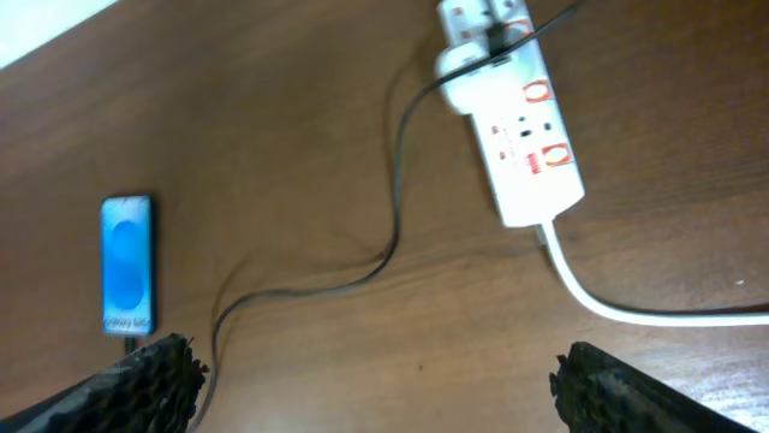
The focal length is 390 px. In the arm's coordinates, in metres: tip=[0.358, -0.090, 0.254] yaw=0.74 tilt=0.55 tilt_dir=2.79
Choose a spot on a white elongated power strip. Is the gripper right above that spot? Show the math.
White elongated power strip: at (529, 144)
Spot straight below the gripper: (461, 269)
Gap right in the image: about 0.056 m
Gap up in the image: about 0.104 m
Image right, in the arm's axes = (cos(yaw), sin(yaw)) = (cos(0.74), sin(0.74)) = (0.738, 0.674)
Image up, in the arm's axes = (-sin(yaw), cos(yaw)) = (-0.674, 0.738)
Move = gap right * image right + gap up * image up = 0.056 * (0.738, 0.674) + 0.104 * (-0.674, 0.738) = (-0.029, 0.114) m
Target = tip + move = (0.358, -0.090) + (-0.029, 0.114) = (0.329, 0.024) m
Length of the move = sqrt((-0.029)^2 + 0.114^2) = 0.118 m
Lined up (within 0.02 m)? 0.118 >= 0.02, so no
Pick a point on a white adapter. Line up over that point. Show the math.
White adapter: at (463, 84)
Spot straight below the gripper: (461, 269)
Gap right in the image: about 0.005 m
Gap up in the image: about 0.150 m
Image right, in the arm's axes = (cos(yaw), sin(yaw)) = (cos(0.74), sin(0.74)) = (0.738, 0.674)
Image up, in the arm's axes = (-sin(yaw), cos(yaw)) = (-0.674, 0.738)
Move = gap right * image right + gap up * image up = 0.005 * (0.738, 0.674) + 0.150 * (-0.674, 0.738) = (-0.097, 0.114) m
Target = tip + move = (0.358, -0.090) + (-0.097, 0.114) = (0.261, 0.024) m
Length of the move = sqrt((-0.097)^2 + 0.114^2) = 0.150 m
Lined up before the move (within 0.02 m)? 0.150 >= 0.02, so no
